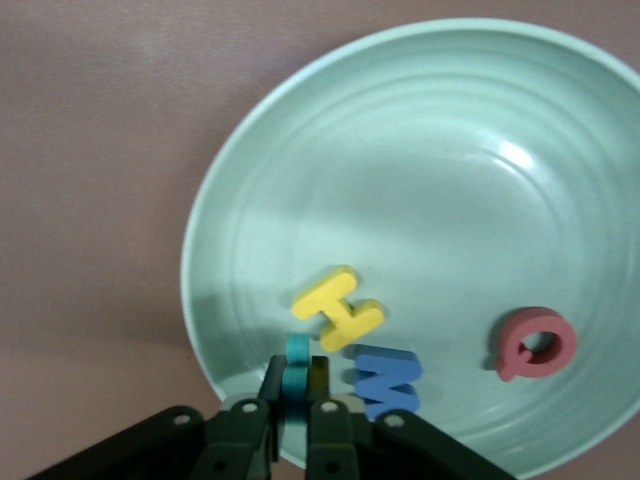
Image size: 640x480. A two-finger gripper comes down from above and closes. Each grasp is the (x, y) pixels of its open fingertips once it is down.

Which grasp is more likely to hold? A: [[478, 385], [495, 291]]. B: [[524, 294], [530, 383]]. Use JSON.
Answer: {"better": "B", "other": "slips"}

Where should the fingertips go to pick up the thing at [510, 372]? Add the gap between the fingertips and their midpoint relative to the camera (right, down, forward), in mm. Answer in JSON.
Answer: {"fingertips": [[507, 389], [555, 292]], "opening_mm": 53, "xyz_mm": [96, 46, 178]}

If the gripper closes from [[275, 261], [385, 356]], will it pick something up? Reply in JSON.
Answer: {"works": false, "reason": "blocked"}

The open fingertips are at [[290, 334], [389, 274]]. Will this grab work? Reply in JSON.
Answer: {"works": true}

